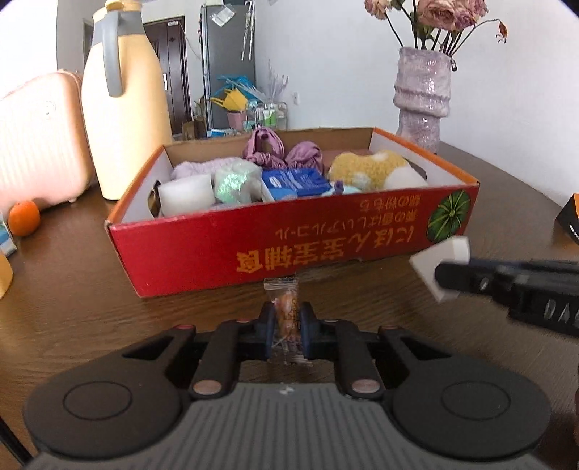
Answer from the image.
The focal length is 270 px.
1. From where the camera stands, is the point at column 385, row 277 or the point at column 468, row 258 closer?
point at column 468, row 258
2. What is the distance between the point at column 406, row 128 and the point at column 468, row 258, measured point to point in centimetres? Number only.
49.3
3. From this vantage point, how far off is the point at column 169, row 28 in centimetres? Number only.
301.3
